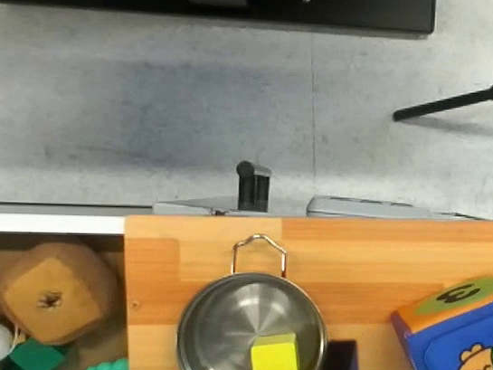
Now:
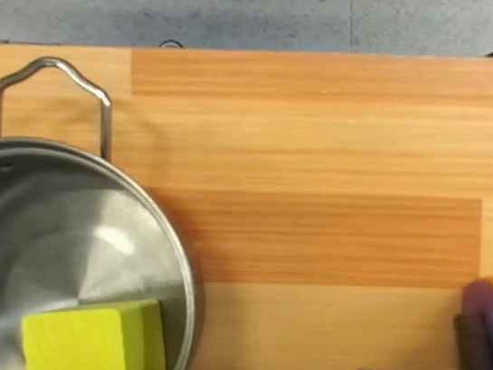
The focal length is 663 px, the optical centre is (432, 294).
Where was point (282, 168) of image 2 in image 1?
[352, 271]
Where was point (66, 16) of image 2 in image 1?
[77, 66]
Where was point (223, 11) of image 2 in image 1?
[209, 64]
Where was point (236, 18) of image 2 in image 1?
[220, 69]
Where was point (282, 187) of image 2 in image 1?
[352, 279]
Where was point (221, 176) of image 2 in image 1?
[323, 275]
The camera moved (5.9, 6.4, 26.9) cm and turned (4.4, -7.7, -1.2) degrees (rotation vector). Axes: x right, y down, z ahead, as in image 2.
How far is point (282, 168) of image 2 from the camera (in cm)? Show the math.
Same point in image 1: (352, 271)
Lens distortion: small
Corrected for the turn = (352, 271) rotated by (-4.4, 7.7, 1.2) degrees = (441, 321)
Shift in x = 441 − 282 = 159 px
Pixels from centre = 441 − 432 = 9 px
Depth = (focal length × move right − pixels from centre × move ahead) ÷ shift = (663 × 5.9 − 9 × 26.9) ÷ 159 = (3911.7 − 242.1) ÷ 159 = 3669.6 ÷ 159 = 23.1 cm
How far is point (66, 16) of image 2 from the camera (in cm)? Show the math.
Same point in image 1: (77, 66)
Lens distortion: small
Corrected for the turn = (77, 66) rotated by (-4.4, 7.7, 1.2) degrees = (195, 127)
Shift in x = 195 − 66 = 129 px
Pixels from centre = 195 − 432 = -237 px
Depth = (focal length × move right − pixels from centre × move ahead) ÷ shift = (663 × 5.9 − (-237) × 26.9) ÷ 129 = (3911.7 − (-6375.3)) ÷ 129 = 10287 ÷ 129 = 79.7 cm
